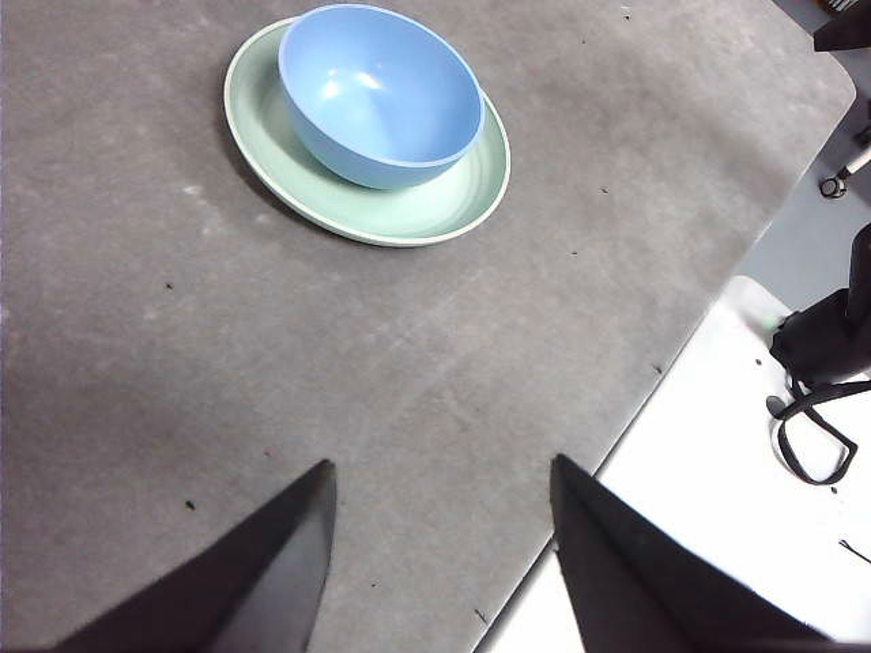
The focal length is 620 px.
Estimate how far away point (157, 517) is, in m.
0.293
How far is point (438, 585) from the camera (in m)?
0.327
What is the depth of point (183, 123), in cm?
39.8
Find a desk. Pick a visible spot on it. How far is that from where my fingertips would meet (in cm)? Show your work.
Where the fingertips would meet: pixel (450, 475), depth ≈ 12.3 cm
Desk: pixel (408, 354), depth ≈ 38.2 cm
Ahead = object depth − fingertip depth = 38.2 − 12.3 = 25.9 cm
Right of the fingertips ≈ -2.4 cm
Down from the fingertips ≈ -1.3 cm
Straight-line distance = √(ahead² + right² + down²) = √(25.9² + (-2.4)² + (-1.3)²) = 26.0 cm
